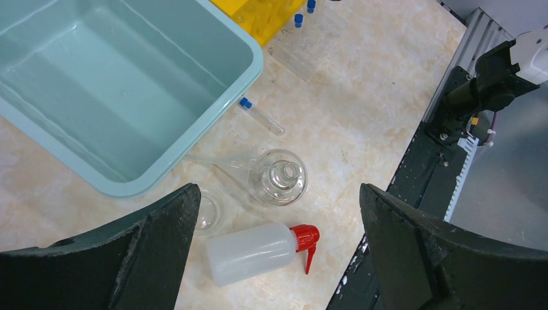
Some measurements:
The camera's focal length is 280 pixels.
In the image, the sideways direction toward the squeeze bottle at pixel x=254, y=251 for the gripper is left.
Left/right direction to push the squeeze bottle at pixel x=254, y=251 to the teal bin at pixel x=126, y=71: left.
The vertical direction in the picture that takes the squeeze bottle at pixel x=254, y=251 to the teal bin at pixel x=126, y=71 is up.
